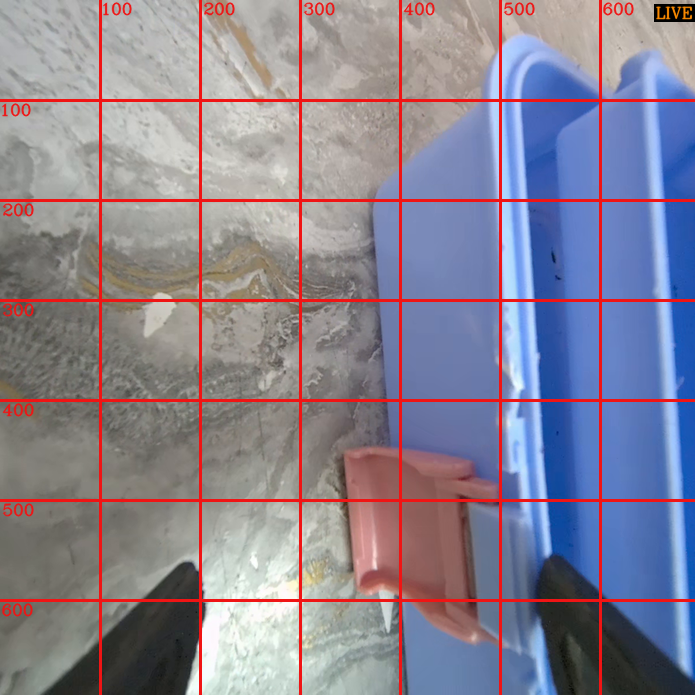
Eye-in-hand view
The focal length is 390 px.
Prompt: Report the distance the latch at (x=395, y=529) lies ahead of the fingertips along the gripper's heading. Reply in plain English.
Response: 3.4 cm in the pointing direction.

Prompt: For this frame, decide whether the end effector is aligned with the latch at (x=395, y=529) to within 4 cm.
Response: Yes.

